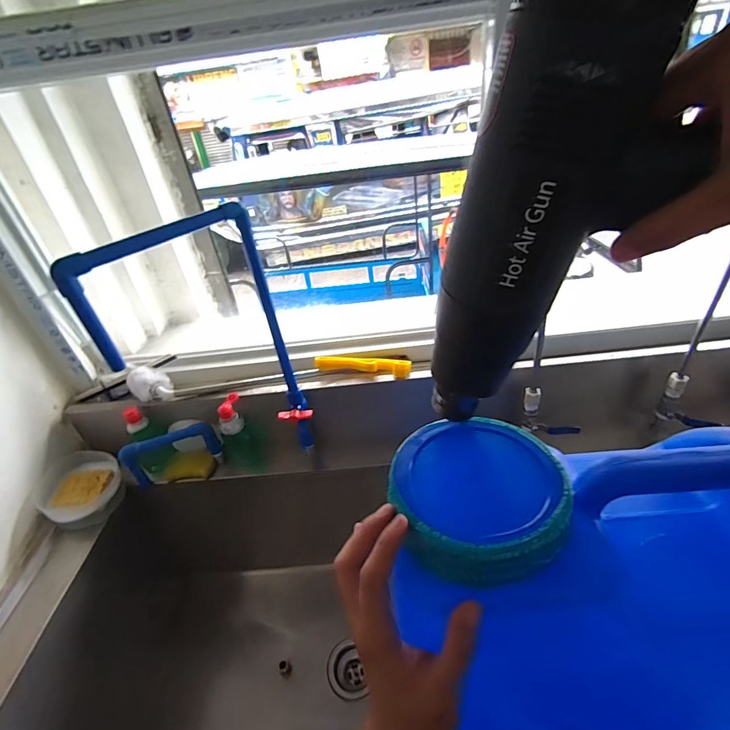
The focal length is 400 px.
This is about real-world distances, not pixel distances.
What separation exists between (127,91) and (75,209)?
0.291 metres

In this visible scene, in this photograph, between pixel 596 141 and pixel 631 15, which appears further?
pixel 596 141

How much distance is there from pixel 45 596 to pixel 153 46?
86.7 centimetres

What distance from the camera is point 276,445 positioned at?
2.980 feet

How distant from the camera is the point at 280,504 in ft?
4.491

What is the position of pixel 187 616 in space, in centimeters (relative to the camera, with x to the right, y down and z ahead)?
(-44.5, 63.2, 100.2)

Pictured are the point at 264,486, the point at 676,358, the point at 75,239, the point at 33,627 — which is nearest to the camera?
the point at 33,627

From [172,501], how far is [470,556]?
3.192 feet

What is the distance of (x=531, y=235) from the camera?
199 mm

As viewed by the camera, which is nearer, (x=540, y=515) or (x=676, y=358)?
(x=540, y=515)

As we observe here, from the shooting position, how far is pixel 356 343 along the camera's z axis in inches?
34.01

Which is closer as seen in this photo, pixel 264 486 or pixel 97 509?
pixel 97 509

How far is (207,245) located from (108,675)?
3.389 ft

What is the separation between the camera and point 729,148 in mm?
171

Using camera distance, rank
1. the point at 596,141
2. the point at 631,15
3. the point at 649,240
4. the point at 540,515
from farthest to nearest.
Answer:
1. the point at 540,515
2. the point at 649,240
3. the point at 596,141
4. the point at 631,15

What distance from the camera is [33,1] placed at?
76.8cm

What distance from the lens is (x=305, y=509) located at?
142.7 centimetres

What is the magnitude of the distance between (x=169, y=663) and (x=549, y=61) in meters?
1.237

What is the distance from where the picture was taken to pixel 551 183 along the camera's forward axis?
0.603ft

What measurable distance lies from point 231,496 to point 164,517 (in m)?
0.254

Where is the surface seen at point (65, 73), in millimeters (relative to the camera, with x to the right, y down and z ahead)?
(-434, -423, 577)

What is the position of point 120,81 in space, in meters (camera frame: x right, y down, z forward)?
(-0.541, -0.628, 0.884)

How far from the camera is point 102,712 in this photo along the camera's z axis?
0.737 metres
